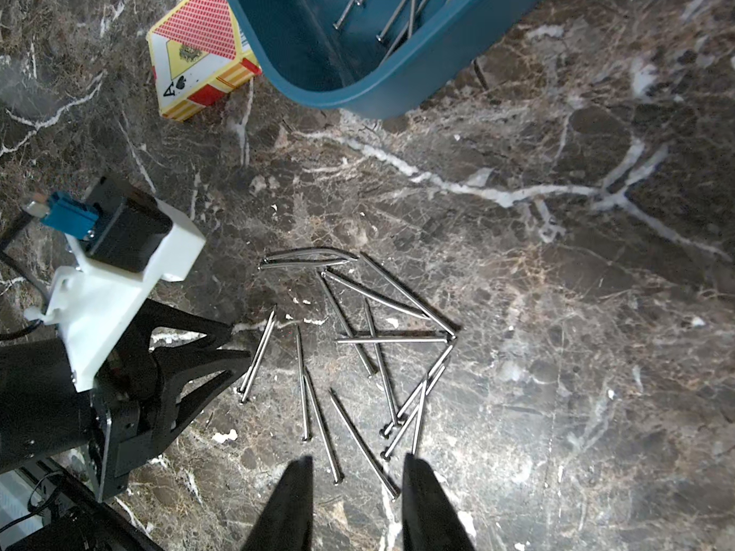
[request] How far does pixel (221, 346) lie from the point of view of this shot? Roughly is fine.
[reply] Pixel (221, 346) is at a depth of 29 cm.
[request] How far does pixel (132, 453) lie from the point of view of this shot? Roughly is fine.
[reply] Pixel (132, 453) is at a depth of 18 cm.
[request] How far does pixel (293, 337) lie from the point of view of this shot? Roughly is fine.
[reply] Pixel (293, 337) is at a depth of 25 cm.
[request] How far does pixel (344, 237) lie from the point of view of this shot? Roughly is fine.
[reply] Pixel (344, 237) is at a depth of 23 cm.
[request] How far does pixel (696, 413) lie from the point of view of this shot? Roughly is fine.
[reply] Pixel (696, 413) is at a depth of 16 cm.
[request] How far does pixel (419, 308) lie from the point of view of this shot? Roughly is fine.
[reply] Pixel (419, 308) is at a depth of 21 cm.
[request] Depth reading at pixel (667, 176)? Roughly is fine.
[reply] The camera sees pixel (667, 176) at a depth of 16 cm.
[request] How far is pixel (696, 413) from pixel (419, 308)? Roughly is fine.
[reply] A string stretched from pixel (696, 413) to pixel (419, 308) would measure 13 cm.
